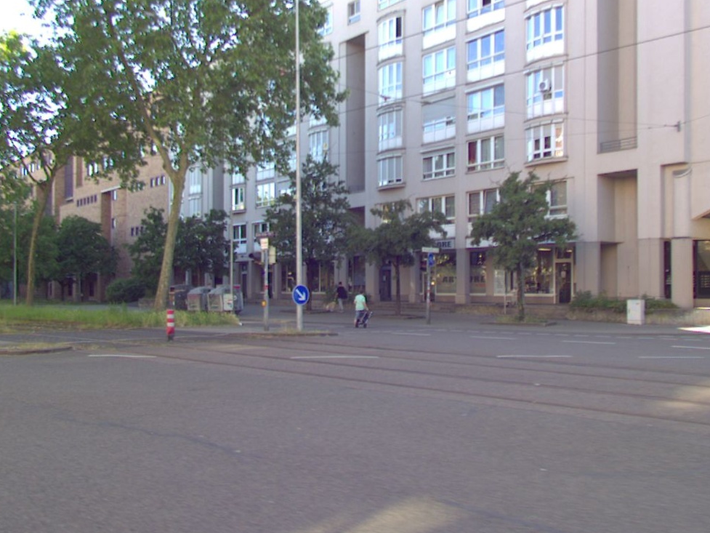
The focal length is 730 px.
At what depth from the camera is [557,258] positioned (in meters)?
37.9

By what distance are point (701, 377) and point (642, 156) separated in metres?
22.2

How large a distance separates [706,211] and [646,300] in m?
4.24

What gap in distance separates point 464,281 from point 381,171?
9.05 m

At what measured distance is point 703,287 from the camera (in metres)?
31.9

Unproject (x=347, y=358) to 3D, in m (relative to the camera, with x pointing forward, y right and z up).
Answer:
(14.50, -0.16, -1.78)

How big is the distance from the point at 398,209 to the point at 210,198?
98.2 ft

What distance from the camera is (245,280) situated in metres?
61.2

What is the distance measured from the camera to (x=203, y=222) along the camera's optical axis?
5173 cm

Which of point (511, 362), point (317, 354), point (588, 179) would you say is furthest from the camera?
point (588, 179)

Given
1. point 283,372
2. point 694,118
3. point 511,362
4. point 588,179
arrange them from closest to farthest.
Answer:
point 283,372 → point 511,362 → point 694,118 → point 588,179

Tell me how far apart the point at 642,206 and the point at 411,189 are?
1432 centimetres

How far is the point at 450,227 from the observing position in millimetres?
40257

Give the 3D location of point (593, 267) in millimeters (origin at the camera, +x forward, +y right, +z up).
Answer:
(33284, 10860, -46)

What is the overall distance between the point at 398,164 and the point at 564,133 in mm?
11318

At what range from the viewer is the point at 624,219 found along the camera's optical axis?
34175 millimetres

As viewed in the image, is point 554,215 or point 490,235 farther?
point 554,215

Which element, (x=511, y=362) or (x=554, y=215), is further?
(x=554, y=215)

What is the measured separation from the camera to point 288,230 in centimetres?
4266

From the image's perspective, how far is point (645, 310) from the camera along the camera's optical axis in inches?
1178

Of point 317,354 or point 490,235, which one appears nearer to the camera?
point 317,354

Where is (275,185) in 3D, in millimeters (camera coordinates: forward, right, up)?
(53622, -5884, 5800)

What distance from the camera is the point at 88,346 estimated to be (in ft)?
57.3
